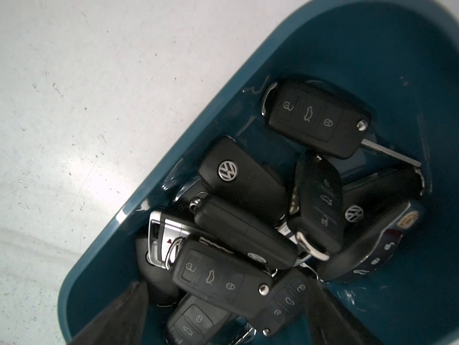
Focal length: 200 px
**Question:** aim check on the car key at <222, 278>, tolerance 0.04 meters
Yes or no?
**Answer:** Yes

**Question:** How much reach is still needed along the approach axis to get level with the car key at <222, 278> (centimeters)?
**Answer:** Around 2.1 centimeters

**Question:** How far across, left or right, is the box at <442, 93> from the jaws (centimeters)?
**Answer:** 10.0 centimeters right

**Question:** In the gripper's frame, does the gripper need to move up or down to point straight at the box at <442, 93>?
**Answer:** Up

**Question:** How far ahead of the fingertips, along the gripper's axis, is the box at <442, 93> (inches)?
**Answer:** Around 1.5 inches

